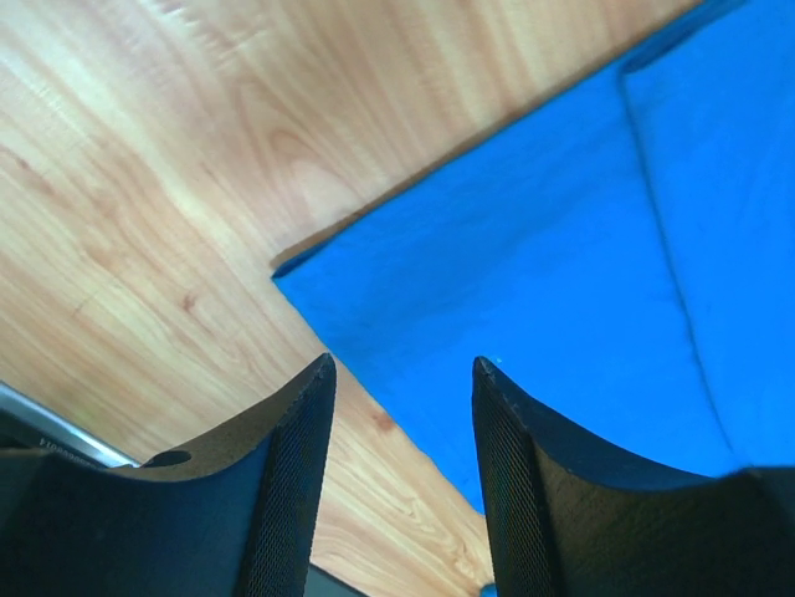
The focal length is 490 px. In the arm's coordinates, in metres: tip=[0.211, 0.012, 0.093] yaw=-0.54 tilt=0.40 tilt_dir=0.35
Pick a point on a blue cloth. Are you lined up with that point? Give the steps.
Blue cloth: pixel (603, 251)
Going straight down, the gripper lands at: (356, 252)
Offset right in the image ≈ 0.129 m
Offset up in the image ≈ -0.015 m
Image right, in the arm's axes = (cos(yaw), sin(yaw)) = (cos(-0.54), sin(-0.54)) = (0.858, -0.514)
Image up, in the arm's axes = (-sin(yaw), cos(yaw)) = (0.514, 0.858)
Move = offset right × image right + offset up × image up = 0.129 × (0.858, -0.514) + (-0.015) × (0.514, 0.858) = (0.103, -0.079) m
Goal = tip + move = (0.211, 0.012) + (0.103, -0.079) = (0.314, -0.067) m
Length of the move = √(0.103² + (-0.079)²) = 0.130 m
Lined up (within 0.02 m)? 0.130 ≥ 0.02, so no
